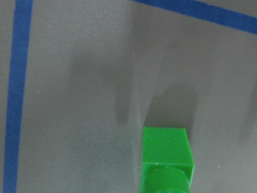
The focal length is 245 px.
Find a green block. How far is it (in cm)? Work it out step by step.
Pixel: (166, 165)
Endpoints: (142, 162), (193, 165)
Apparent size = √((193 − 142)² + (165 − 162)²) = 51 px
Physical size ≈ 3.0 cm
Distance = focal length × physical size / apparent size = 245 × 3.0 / 51 = 14.4 cm
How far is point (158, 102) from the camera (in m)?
0.17
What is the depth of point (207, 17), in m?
0.15
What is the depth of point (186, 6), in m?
0.15
